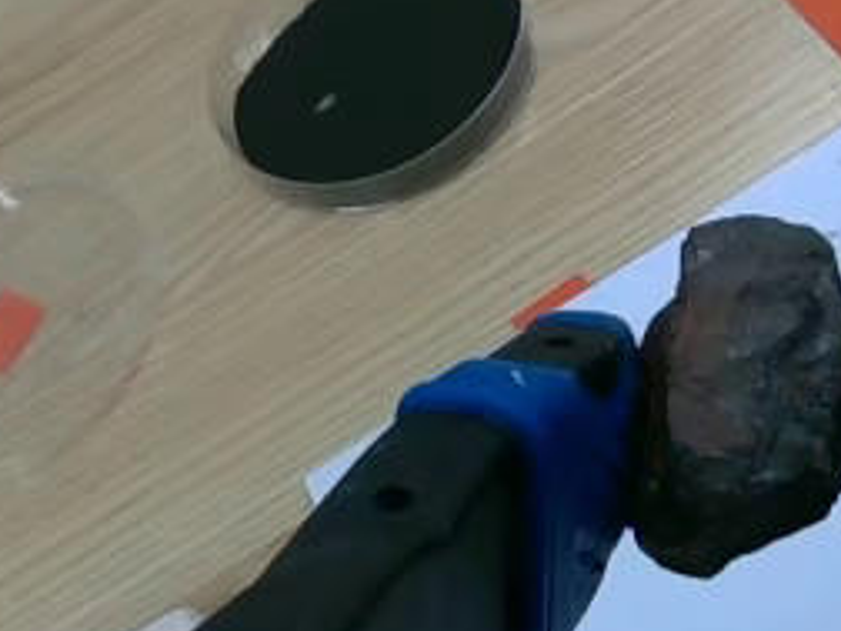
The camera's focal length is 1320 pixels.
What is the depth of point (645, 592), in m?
0.270
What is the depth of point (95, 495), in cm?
31.5
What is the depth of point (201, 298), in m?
0.333
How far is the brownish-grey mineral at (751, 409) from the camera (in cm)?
13.3
